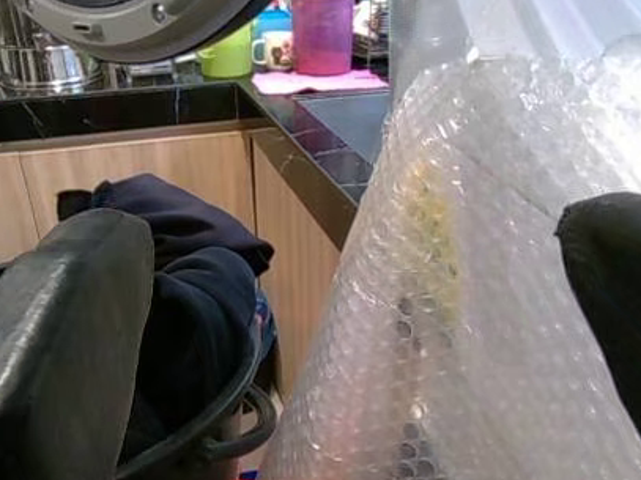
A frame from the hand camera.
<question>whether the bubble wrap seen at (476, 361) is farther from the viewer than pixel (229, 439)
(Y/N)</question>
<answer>N</answer>
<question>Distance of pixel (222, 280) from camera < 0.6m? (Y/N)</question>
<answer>Y</answer>
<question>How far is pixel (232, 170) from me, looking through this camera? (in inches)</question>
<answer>The camera is 43.3in from pixel (232, 170).</answer>
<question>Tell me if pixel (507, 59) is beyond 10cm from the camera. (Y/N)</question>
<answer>Y</answer>
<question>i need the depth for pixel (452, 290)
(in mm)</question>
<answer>Close to 245mm.</answer>
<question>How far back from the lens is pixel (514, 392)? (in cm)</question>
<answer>The depth is 21.4cm.</answer>
